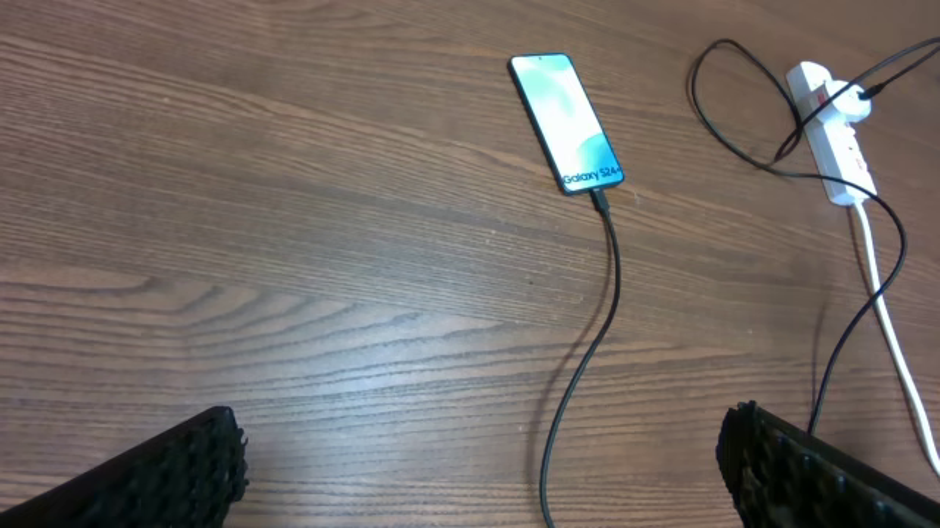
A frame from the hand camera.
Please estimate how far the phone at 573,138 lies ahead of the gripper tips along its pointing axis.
40.9 centimeters
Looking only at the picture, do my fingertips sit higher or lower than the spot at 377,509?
higher
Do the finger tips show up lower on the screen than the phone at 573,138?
yes
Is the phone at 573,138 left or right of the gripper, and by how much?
10.1 centimeters right
